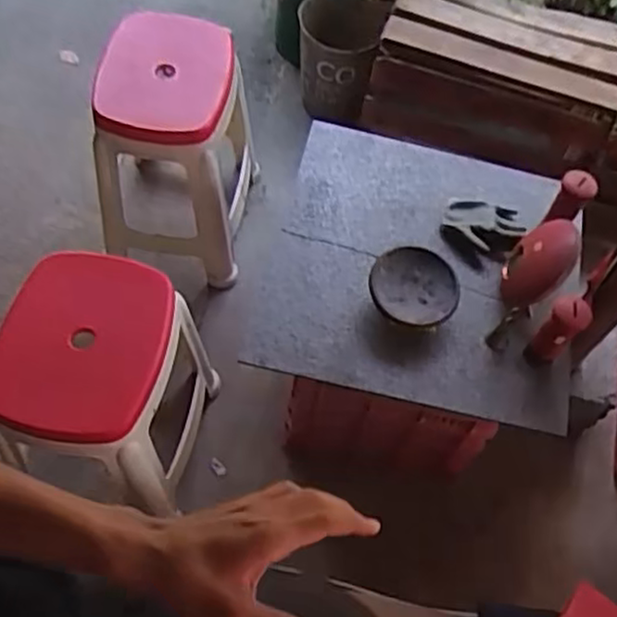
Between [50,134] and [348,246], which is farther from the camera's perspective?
[50,134]

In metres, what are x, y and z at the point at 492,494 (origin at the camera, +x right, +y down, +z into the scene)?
(0.423, 0.427, 1.538)

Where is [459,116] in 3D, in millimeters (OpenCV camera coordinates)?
(358, -448, 1688)

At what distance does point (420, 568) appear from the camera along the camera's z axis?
4.928 feet

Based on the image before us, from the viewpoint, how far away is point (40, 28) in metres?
1.883

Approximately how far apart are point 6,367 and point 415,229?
2.455 ft

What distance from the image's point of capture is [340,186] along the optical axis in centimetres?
136.8

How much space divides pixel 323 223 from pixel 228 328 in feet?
1.256

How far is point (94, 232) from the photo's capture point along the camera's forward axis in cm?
169.5

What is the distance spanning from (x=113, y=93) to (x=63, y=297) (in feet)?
1.401

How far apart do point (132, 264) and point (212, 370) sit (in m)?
0.396

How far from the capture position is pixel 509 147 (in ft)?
5.621

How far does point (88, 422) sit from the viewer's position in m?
1.027

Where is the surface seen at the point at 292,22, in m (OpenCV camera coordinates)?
(-0.035, -0.682, 1.781)

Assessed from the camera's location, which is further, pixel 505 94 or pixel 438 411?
pixel 505 94

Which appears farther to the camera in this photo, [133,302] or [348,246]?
[348,246]

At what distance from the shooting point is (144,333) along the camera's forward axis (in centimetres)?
112.1

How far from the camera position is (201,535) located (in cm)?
40.1

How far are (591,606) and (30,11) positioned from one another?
1.862 meters

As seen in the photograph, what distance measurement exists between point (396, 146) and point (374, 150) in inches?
1.94

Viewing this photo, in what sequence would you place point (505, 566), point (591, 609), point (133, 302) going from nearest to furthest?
point (591, 609) → point (133, 302) → point (505, 566)

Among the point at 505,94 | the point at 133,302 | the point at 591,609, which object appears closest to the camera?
the point at 591,609

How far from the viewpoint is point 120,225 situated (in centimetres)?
151.1
